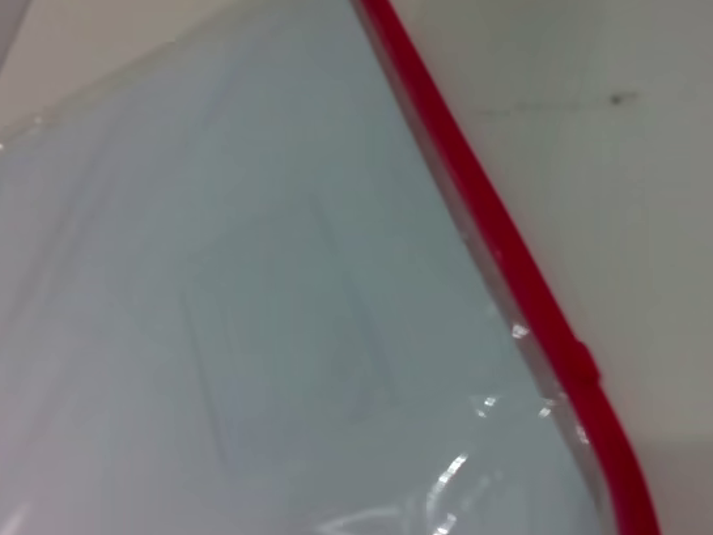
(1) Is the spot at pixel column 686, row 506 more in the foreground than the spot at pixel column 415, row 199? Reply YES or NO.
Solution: YES.
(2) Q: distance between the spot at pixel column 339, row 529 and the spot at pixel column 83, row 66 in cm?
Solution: Around 26.9 cm.
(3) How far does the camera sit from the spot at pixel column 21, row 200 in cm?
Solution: Around 36.5 cm.
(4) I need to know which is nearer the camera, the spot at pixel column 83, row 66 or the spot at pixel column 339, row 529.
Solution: The spot at pixel column 339, row 529.
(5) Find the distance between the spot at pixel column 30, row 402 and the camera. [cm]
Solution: Around 31.5 cm.
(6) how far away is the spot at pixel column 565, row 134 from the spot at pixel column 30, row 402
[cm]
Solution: Around 22.9 cm.
